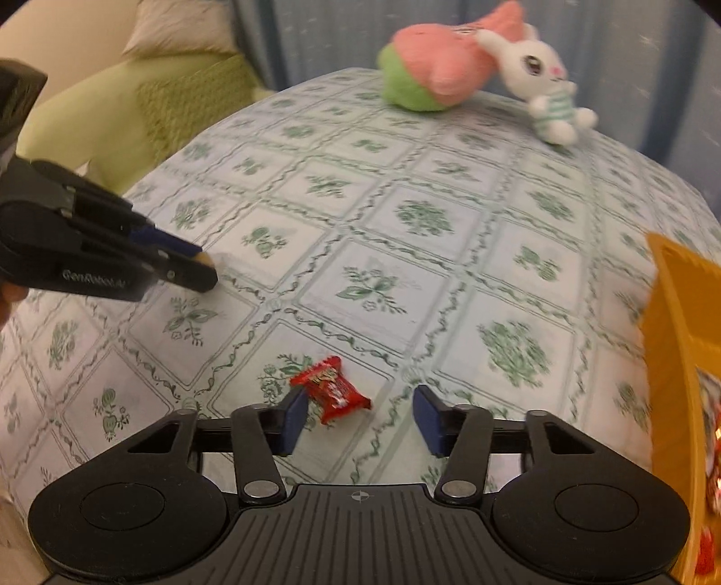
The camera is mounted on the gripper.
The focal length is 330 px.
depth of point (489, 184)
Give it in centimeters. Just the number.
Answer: 29.7
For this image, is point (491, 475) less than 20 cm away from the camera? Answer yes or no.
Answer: yes
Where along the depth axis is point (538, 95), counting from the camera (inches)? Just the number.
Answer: 12.8
